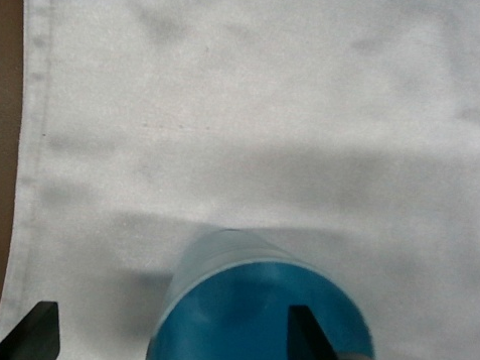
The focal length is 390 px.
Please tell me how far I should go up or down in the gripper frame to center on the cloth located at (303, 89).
From the hand camera's perspective, the cloth is offset from the gripper centerline by 4.0 in up.
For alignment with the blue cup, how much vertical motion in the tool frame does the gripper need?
In the gripper's frame, the blue cup sits relative to its pointing line, up or down, at 1.0 in down.
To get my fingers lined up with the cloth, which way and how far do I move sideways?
The left-right offset of the cloth with respect to the end effector is 2.5 in to the right.
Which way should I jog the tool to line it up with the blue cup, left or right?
The blue cup lies to the gripper's right.
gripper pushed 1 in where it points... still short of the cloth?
Yep
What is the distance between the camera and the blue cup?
As far as I can tell, the blue cup is 7.3 in from the camera.
